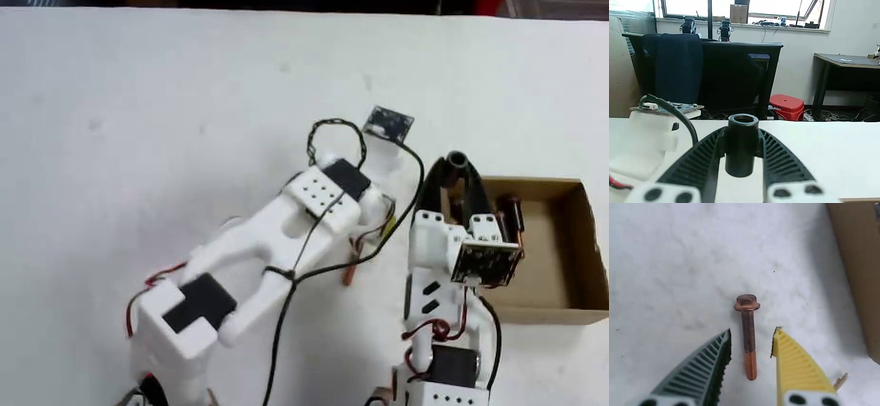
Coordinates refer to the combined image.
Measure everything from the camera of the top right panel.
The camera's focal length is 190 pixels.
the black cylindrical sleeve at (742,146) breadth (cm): 2.2
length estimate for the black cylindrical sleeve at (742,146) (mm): 45
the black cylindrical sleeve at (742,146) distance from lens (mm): 128
